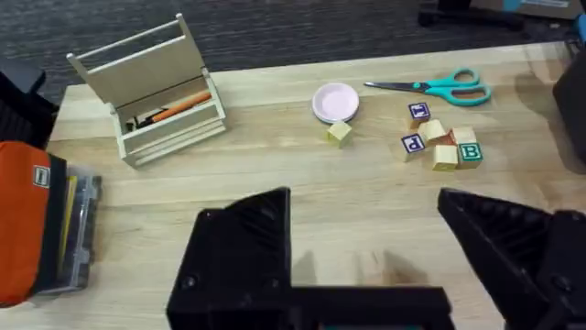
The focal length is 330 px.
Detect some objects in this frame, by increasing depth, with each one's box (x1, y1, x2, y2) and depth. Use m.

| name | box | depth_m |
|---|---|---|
| wooden letter block | [355, 251, 392, 286] | 0.475 |
| orange black bag | [0, 142, 67, 307] | 0.494 |
| wooden letter block | [458, 143, 483, 170] | 0.500 |
| wooden letter block | [433, 145, 458, 171] | 0.504 |
| wooden letter block | [450, 127, 477, 145] | 0.516 |
| wooden letter block | [398, 133, 425, 161] | 0.518 |
| wooden letter block | [418, 119, 449, 147] | 0.524 |
| wooden letter block | [326, 121, 352, 148] | 0.541 |
| wooden letter block | [408, 103, 430, 129] | 0.541 |
| clear plastic case | [38, 166, 101, 295] | 0.557 |
| teal scissors | [364, 68, 492, 106] | 0.577 |
| wooden box | [67, 14, 226, 167] | 0.587 |
| pink bowl | [312, 82, 359, 124] | 0.599 |
| orange pen | [137, 91, 212, 128] | 0.626 |

